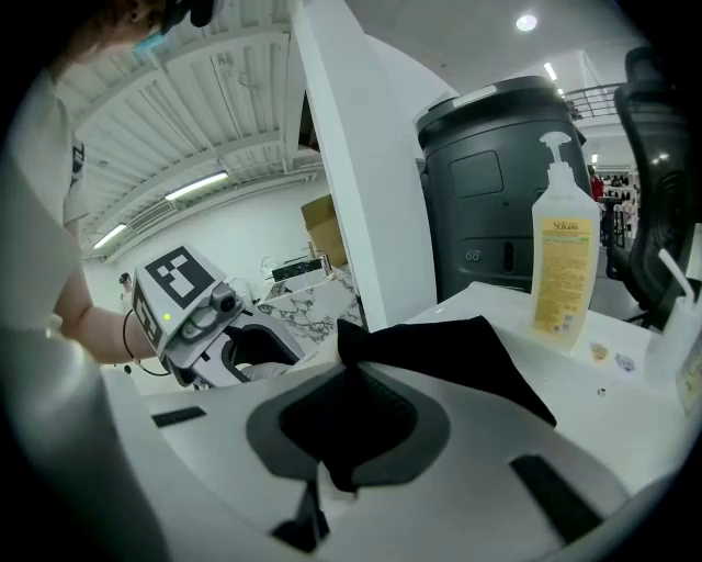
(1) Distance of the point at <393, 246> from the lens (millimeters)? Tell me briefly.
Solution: The point at <393, 246> sits 501 mm from the camera.
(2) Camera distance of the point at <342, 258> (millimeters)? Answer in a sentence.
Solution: The range from the camera to the point at <342, 258> is 1715 mm.
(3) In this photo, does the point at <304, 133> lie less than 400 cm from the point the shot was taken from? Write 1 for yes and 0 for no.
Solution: 1
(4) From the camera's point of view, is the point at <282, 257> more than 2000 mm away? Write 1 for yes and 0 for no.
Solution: 1
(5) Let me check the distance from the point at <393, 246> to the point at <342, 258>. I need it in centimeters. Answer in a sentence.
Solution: Measured point to point, the point at <393, 246> and the point at <342, 258> are 124.5 cm apart.
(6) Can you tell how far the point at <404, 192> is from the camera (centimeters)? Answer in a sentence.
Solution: In this image, the depth of the point at <404, 192> is roughly 48.1 cm.
